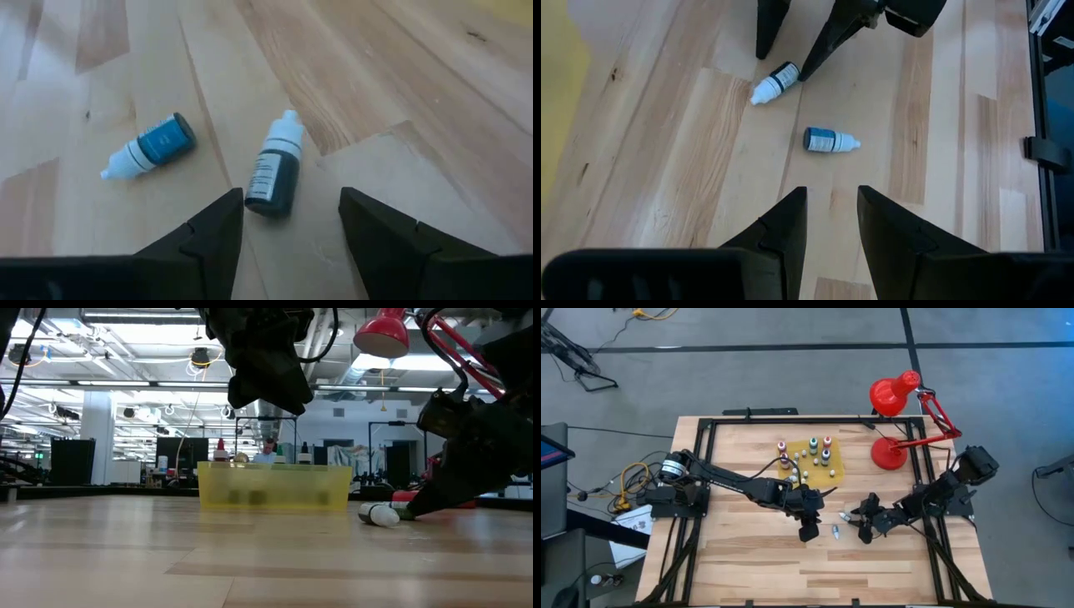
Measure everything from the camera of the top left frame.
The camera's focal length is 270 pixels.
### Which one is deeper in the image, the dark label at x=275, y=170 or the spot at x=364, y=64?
spot at x=364, y=64

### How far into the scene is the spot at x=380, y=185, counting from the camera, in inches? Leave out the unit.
4.4

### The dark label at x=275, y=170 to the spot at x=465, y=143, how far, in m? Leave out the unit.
0.081

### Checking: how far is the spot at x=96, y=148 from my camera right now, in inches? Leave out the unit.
6.3

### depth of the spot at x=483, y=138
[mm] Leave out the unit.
112

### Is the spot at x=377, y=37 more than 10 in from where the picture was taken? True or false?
false

